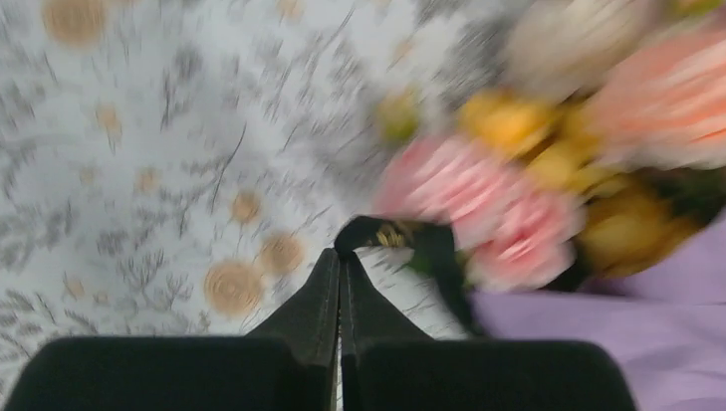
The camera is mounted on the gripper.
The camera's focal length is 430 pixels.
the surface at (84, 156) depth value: 27 cm
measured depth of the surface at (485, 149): 22 cm
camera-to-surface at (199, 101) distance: 28 cm
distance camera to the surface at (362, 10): 28 cm
